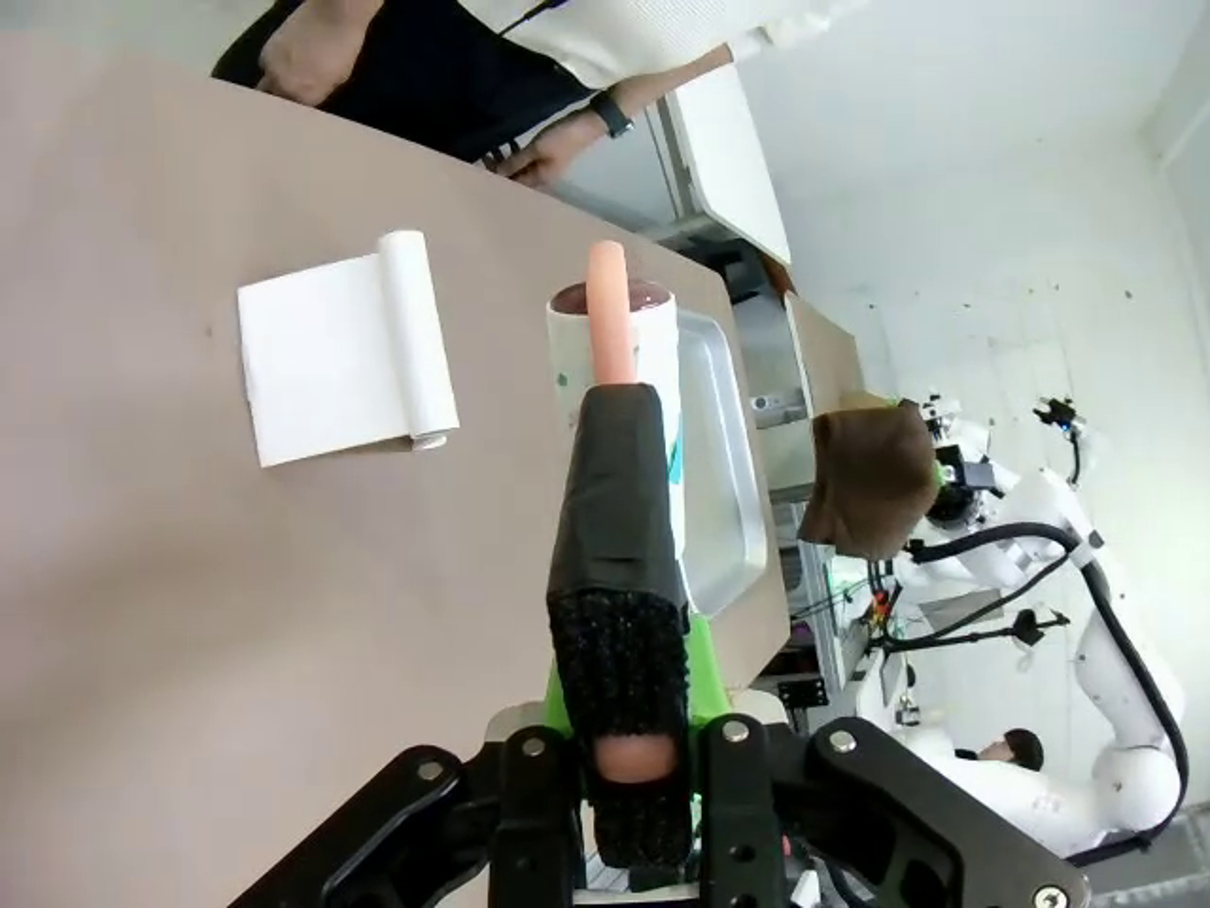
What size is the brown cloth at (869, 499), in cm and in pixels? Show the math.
True span ≈ 14.8 cm
Edges: (862, 556), (882, 408)
Span in pixels = √((882 - 862)² + (556 - 408)²) = 149 px
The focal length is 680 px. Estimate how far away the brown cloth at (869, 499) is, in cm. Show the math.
Depth = focal length × true span / span in pixels = 680 × 14.8 / 149 = 67.5 cm
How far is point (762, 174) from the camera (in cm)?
159.6
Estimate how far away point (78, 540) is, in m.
0.238
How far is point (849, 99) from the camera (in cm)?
265.8
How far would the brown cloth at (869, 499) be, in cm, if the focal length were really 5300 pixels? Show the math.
Depth = focal length × true span / span in pixels = 5300 × 14.8 / 149 = 526.4 cm
